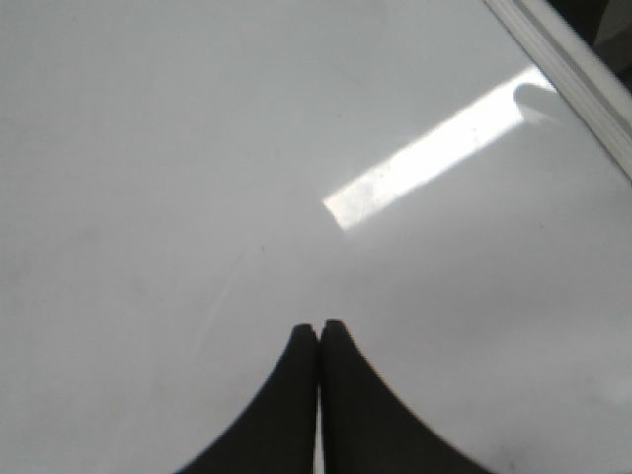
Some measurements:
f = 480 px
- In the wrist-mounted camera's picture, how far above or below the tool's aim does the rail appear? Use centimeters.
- 6.0 centimetres up relative to the gripper axis.
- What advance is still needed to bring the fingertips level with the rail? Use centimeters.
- About 14.0 centimetres.
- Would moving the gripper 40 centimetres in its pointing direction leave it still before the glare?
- no
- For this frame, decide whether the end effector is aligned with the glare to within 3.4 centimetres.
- no
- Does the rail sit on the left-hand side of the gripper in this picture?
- no
